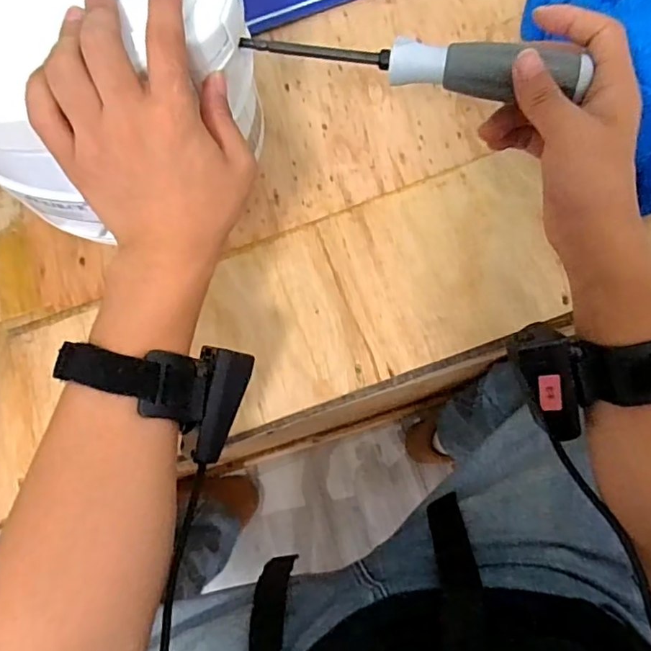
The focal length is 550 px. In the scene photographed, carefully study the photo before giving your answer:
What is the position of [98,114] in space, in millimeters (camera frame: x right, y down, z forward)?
(-114, -106, 280)

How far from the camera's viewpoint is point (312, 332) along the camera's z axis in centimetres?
44.7

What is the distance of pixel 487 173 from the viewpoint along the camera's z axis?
466 mm

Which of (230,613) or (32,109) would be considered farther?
(230,613)

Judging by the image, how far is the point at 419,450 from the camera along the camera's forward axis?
956mm

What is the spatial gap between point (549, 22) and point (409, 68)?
84 millimetres

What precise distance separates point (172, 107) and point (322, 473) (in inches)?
33.26

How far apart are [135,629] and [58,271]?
1.019 feet

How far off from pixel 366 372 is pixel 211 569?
1.840 ft

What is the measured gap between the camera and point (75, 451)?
0.28 meters

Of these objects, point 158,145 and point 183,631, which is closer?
point 158,145

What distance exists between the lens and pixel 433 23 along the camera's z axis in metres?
0.50

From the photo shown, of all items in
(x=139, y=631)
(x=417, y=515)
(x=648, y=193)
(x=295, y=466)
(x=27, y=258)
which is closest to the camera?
(x=139, y=631)

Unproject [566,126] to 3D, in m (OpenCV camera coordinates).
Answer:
(0.124, -0.102, 0.277)

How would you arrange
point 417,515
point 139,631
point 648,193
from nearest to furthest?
1. point 139,631
2. point 648,193
3. point 417,515

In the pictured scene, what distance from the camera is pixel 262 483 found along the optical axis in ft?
3.43

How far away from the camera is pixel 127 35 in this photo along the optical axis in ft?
0.98

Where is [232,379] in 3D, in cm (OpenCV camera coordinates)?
(-5.7, 3.3, 34.4)

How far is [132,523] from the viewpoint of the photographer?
275 millimetres

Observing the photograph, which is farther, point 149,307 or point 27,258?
point 27,258

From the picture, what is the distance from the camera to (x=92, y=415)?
0.927 feet

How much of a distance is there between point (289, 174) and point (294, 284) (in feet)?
0.34

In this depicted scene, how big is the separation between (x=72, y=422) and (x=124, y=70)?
17.8 cm
